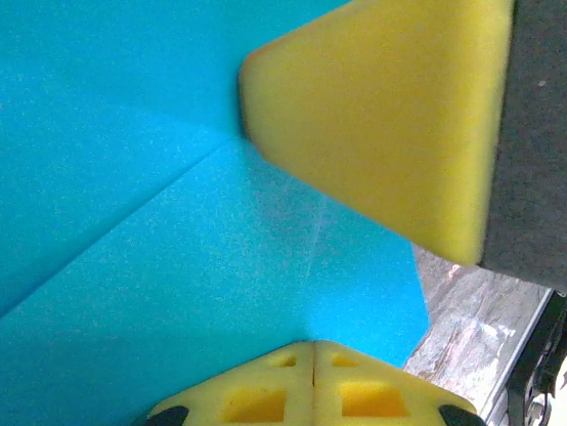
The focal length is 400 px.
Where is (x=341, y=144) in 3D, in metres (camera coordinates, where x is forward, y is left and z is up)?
(0.052, -0.008, 0.009)

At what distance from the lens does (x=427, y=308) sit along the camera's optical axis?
134 millimetres

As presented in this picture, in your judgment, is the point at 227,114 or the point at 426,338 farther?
the point at 426,338

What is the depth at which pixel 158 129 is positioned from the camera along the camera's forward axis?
0.214 ft

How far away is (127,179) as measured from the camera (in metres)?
0.06

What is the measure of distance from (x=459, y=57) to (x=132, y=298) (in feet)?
0.19

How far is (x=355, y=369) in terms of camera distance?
0.07 metres

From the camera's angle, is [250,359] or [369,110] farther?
[250,359]

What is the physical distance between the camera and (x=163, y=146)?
0.07 m

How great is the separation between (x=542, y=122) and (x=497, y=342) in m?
0.20

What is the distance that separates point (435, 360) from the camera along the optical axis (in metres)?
0.15

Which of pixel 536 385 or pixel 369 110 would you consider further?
pixel 536 385

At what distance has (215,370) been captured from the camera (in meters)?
0.08

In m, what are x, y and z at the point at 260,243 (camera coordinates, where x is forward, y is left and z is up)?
(0.079, 0.004, -0.006)

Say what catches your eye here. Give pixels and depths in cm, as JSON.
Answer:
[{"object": "paper", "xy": [126, 172], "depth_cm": 6.3}]

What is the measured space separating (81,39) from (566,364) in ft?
1.05

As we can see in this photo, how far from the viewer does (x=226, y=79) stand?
70 millimetres
